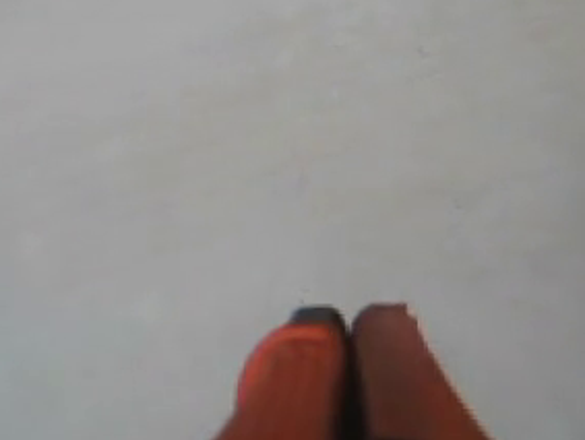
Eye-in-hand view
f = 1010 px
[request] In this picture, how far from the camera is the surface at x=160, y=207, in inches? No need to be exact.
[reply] 11 in
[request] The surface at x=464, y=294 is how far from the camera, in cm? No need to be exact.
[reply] 28 cm
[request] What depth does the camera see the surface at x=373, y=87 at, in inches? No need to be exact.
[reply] 11 in
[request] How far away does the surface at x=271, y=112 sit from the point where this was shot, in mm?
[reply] 282 mm
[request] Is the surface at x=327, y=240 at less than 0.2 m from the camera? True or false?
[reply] false
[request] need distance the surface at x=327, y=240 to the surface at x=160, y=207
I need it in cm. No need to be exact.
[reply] 5 cm
